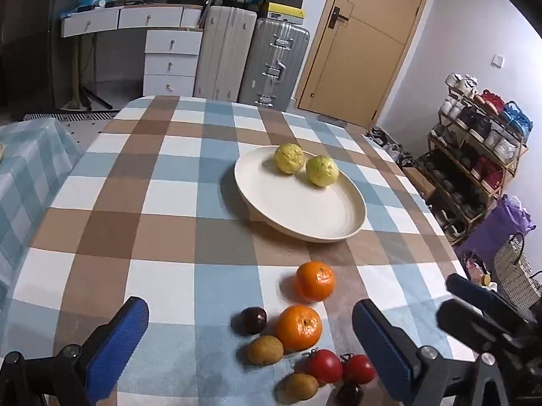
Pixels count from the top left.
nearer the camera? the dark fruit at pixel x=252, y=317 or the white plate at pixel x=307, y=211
The dark fruit
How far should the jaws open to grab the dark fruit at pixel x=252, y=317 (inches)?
~0.9 inches
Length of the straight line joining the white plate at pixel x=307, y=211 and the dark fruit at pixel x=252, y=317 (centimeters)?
~18.4 centimeters
